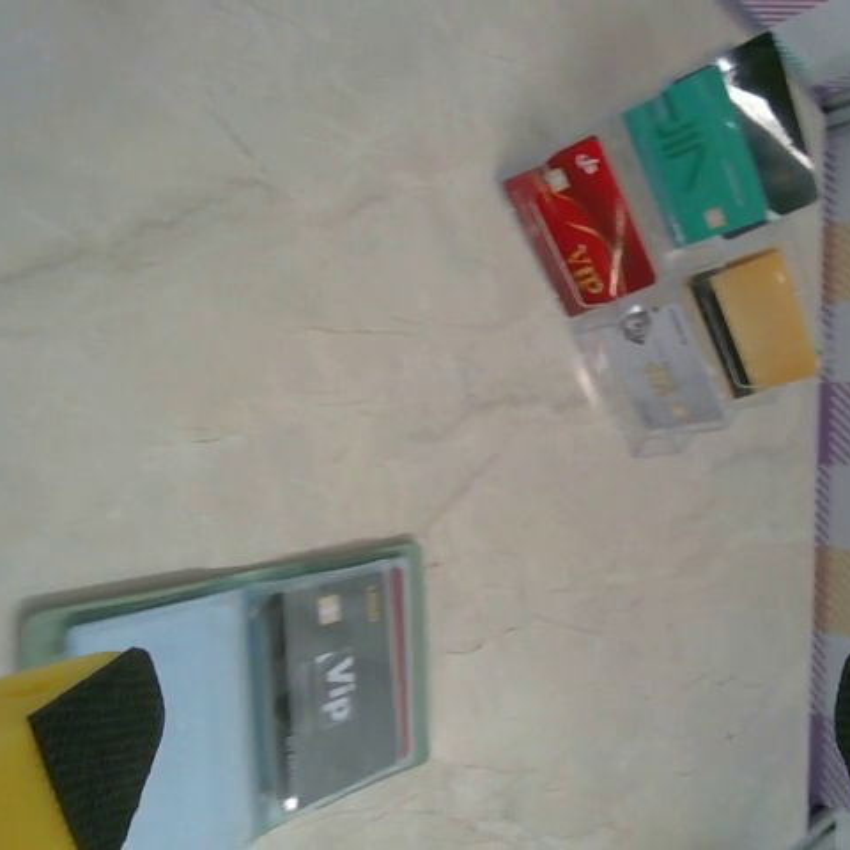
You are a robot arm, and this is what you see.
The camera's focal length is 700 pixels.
Current distance from fingertips to the red card at (583, 229) in millimetres?

319 millimetres

Which way, and how far, should the hand shift sideways to be centered on the silver-grey card at (654, 367) in millimetres?

99 millimetres to the right

Does aligning the hand with the teal card at (702, 163) involve moving right? Answer yes or no.

Yes

Is the gripper going to be short of the teal card at (702, 163) even after moving 700 millimetres in the direction it points? Answer yes or no.

No

How far must the end effector move forward until its tips are level with the gold card at (760, 319) in millimetres?

329 millimetres

vertical gripper-frame offset to the teal card at (702, 163) in millimetres?

37 millimetres up

What distance along the pointing axis separates the jaws from the silver-grey card at (654, 367) in millimetres?

329 millimetres

Do I correct left or right to get aligned with the gold card at (760, 319)?

Right

